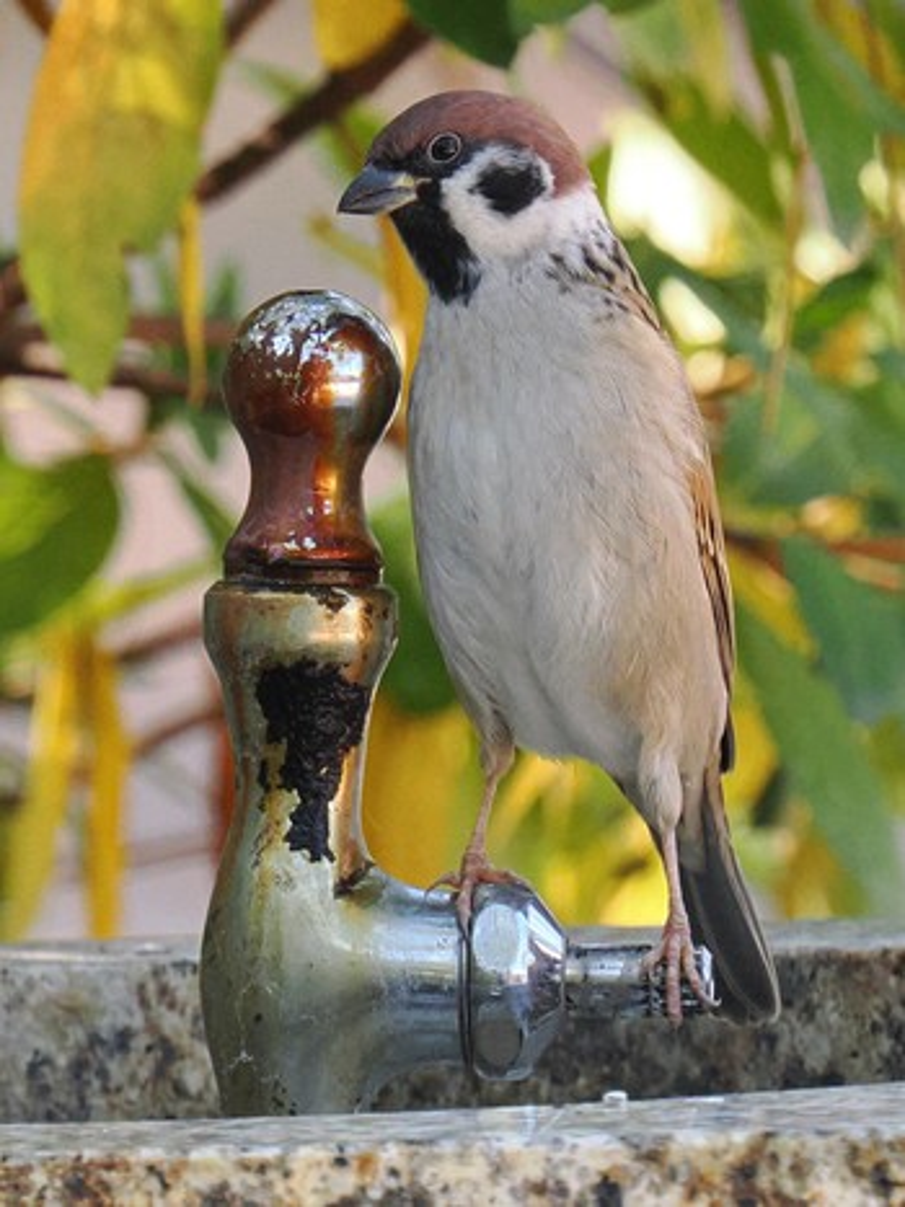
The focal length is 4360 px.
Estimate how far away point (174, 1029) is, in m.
0.680
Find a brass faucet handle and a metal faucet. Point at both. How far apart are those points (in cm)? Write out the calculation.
Brass faucet handle: pixel (308, 435), depth ≈ 63.6 cm
Metal faucet: pixel (296, 743), depth ≈ 64.2 cm
Offset in the image plane ≈ 4.5 cm
Depth offset = 64.2 - 63.6 = 0.6 cm
Total distance = sqrt(offset in the image plane^2 + depth offset^2) = sqrt(4.5^2 + 0.6^2) = 4.5 cm
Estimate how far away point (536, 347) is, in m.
0.767
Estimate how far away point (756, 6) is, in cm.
69.3
